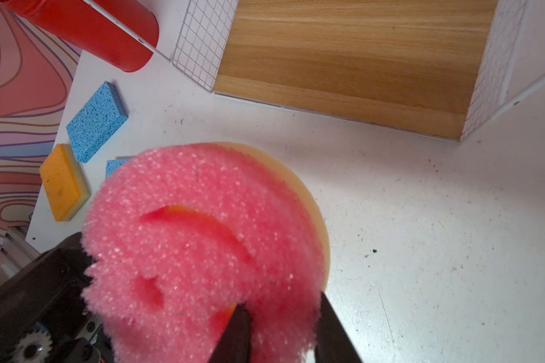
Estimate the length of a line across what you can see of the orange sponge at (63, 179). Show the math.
Real span: about 12.1 cm
Opposite edges: (53, 149), (75, 214)
Span in the image = sqrt((75 - 53)^2 + (214 - 149)^2) = 69 px
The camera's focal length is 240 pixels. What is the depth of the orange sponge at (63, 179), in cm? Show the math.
Depth = focal length * real span / span in the image = 240 * 12.1 / 69 = 42.1 cm
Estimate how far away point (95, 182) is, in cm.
41.3
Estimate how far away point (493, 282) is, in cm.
20.7
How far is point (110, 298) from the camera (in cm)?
10.0
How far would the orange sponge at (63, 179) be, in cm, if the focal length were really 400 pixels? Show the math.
Depth = focal length * real span / span in the image = 400 * 12.1 / 69 = 70.1 cm
